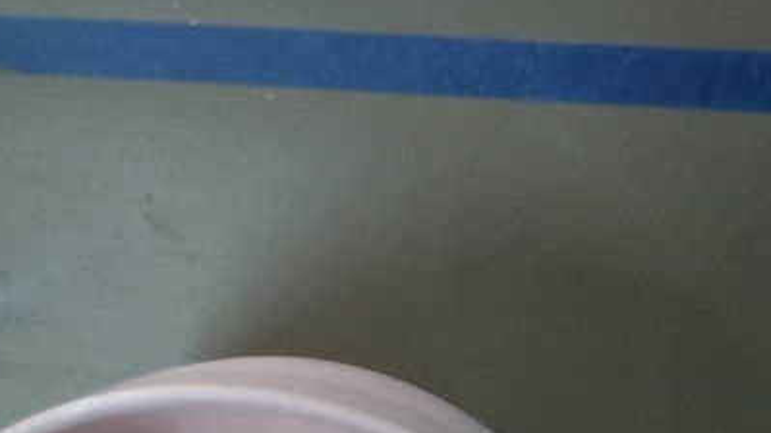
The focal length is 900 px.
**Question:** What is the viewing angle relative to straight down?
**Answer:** around 15 deg

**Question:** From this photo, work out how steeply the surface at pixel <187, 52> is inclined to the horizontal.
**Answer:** around 0 deg

